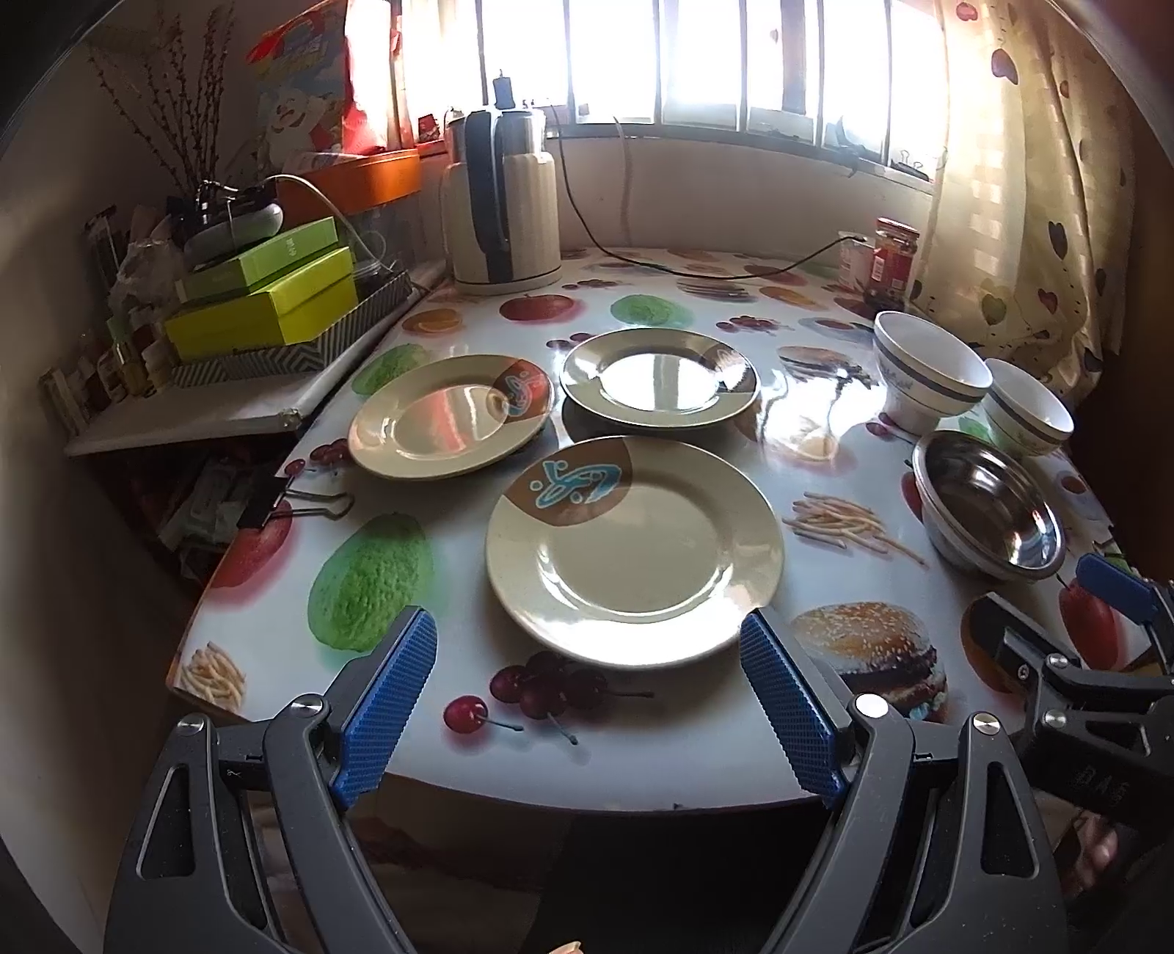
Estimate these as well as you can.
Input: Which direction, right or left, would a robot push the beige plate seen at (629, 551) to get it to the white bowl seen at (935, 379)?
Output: Right
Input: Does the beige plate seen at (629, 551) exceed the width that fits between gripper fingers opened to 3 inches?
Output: Yes
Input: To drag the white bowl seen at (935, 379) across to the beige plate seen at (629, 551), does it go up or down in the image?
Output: Down
